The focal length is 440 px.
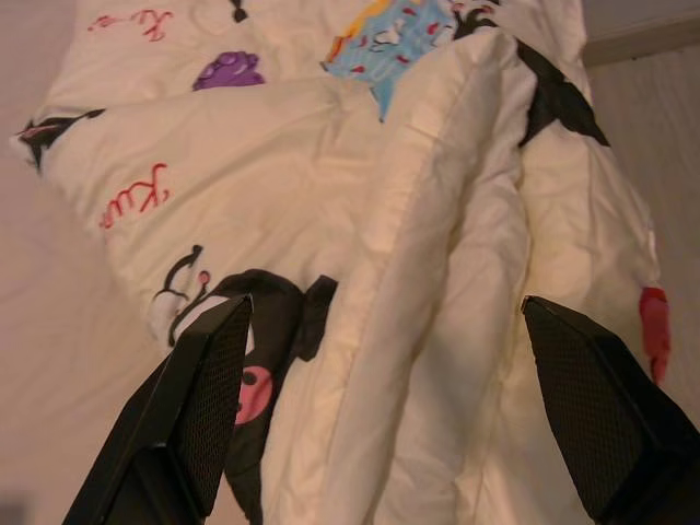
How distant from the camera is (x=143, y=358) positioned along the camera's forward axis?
1.403ft

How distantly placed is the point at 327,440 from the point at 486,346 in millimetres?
97

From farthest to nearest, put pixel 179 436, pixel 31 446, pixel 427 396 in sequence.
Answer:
pixel 31 446 > pixel 427 396 > pixel 179 436

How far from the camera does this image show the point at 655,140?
2.907 ft

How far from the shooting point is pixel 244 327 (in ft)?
0.35

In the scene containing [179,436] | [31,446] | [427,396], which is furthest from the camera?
[31,446]

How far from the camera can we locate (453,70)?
27.7 cm

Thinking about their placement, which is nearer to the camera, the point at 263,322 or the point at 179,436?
the point at 179,436

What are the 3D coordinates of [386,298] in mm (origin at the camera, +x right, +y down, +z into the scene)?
(19, 22, 226)

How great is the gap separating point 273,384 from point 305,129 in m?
0.20

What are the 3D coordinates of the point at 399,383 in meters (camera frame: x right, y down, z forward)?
(0.024, 0.061, 0.212)

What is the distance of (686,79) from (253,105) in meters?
0.98

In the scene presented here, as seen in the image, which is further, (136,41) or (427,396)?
(136,41)

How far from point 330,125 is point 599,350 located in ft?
0.99

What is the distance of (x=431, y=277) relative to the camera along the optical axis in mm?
231

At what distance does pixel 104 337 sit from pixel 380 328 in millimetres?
357

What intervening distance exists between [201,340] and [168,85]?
0.52m

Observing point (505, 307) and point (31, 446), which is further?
point (31, 446)

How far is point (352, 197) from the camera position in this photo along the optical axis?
0.32 meters

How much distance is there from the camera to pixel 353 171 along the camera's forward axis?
0.33m

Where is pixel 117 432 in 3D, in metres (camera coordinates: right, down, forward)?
(-0.035, 0.027, 0.067)

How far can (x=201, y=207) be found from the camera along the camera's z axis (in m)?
0.35

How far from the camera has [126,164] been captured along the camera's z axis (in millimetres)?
399
